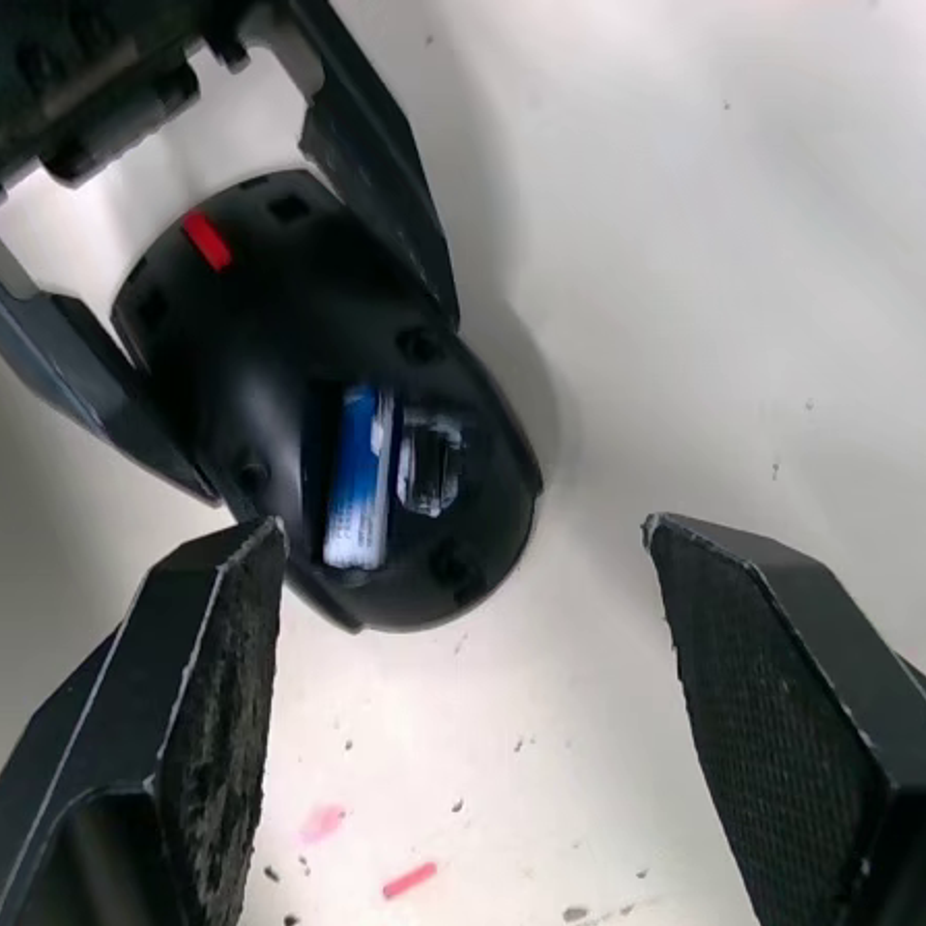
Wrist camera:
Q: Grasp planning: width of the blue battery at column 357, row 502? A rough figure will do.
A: 0.01 m
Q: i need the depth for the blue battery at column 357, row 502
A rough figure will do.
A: 0.15 m
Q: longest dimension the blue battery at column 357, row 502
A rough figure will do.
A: 0.03 m
